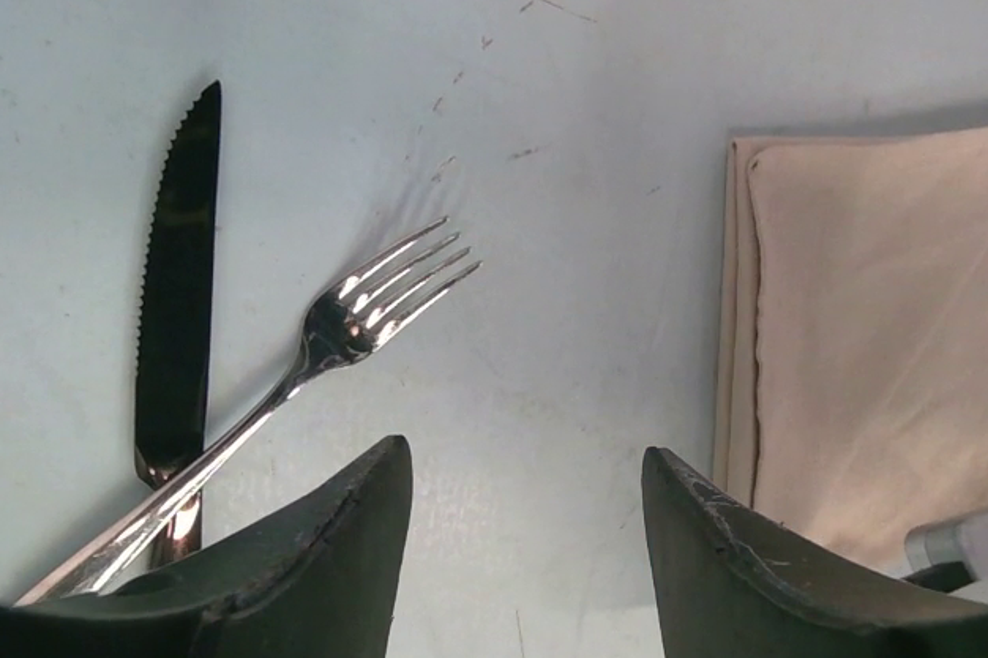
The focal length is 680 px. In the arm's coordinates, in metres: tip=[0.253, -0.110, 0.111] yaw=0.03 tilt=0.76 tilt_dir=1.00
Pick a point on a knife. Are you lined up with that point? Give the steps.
Knife: pixel (180, 246)
Where the gripper would land if lowered vertically: (386, 359)
Gap right in the image: about -0.060 m
Gap up in the image: about 0.042 m
Image right, in the arm's axes = (cos(yaw), sin(yaw)) = (cos(0.03), sin(0.03)) = (1.000, 0.030)
Image up, in the arm's axes = (-sin(yaw), cos(yaw)) = (-0.030, 1.000)
Move = gap right * image right + gap up * image up = -0.060 * (1.000, 0.030) + 0.042 * (-0.030, 1.000) = (-0.061, 0.040) m
Goal = tip + move = (0.253, -0.110) + (-0.061, 0.040) = (0.192, -0.070) m
Distance to move = sqrt((-0.061)^2 + 0.040^2) = 0.073 m
Lined up (within 0.02 m)? 0.073 >= 0.02, so no
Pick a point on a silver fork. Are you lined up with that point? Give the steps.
Silver fork: pixel (366, 306)
Where the gripper would land if lowered vertically: (386, 359)
Gap right in the image: about -0.005 m
Gap up in the image: about 0.019 m
Image right, in the arm's axes = (cos(yaw), sin(yaw)) = (cos(0.03), sin(0.03)) = (1.000, 0.030)
Image up, in the arm's axes = (-sin(yaw), cos(yaw)) = (-0.030, 1.000)
Move = gap right * image right + gap up * image up = -0.005 * (1.000, 0.030) + 0.019 * (-0.030, 1.000) = (-0.006, 0.019) m
Goal = tip + move = (0.253, -0.110) + (-0.006, 0.019) = (0.247, -0.091) m
Distance to move = sqrt((-0.006)^2 + 0.019^2) = 0.01992 m
Lined up (within 0.02 m)? 0.01992 < 0.02, so yes
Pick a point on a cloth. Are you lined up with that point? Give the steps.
Cloth: pixel (892, 228)
Where the gripper would land if lowered vertically: (386, 359)
Gap right in the image: about 0.266 m
Gap up in the image: about 0.038 m
Image right, in the arm's axes = (cos(yaw), sin(yaw)) = (cos(0.03), sin(0.03)) = (1.000, 0.030)
Image up, in the arm's axes = (-sin(yaw), cos(yaw)) = (-0.030, 1.000)
Move = gap right * image right + gap up * image up = 0.266 * (1.000, 0.030) + 0.038 * (-0.030, 1.000) = (0.265, 0.046) m
Goal = tip + move = (0.253, -0.110) + (0.265, 0.046) = (0.518, -0.064) m
Distance to move = sqrt(0.265^2 + 0.046^2) = 0.269 m
Lined up (within 0.02 m)? 0.269 >= 0.02, so no
